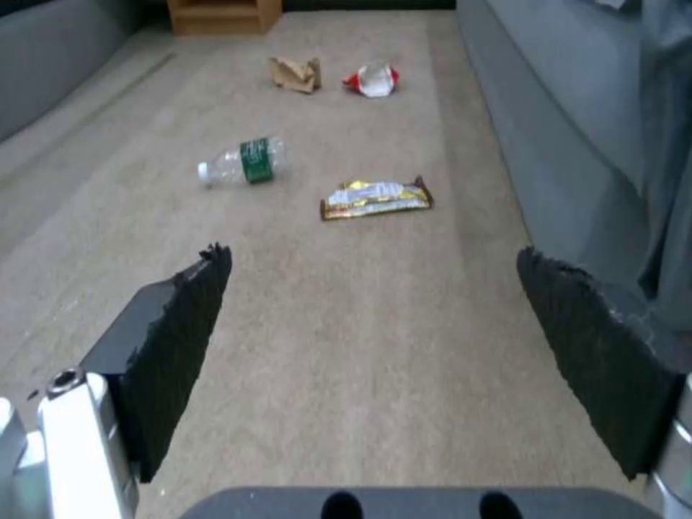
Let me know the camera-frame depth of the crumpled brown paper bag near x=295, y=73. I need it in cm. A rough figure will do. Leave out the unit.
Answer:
104
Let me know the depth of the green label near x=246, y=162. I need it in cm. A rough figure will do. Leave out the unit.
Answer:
70
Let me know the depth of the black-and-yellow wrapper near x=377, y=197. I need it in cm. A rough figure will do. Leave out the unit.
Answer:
67
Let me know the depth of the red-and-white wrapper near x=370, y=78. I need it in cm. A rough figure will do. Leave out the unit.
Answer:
100
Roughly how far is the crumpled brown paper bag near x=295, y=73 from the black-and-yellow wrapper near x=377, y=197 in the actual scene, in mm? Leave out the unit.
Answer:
536
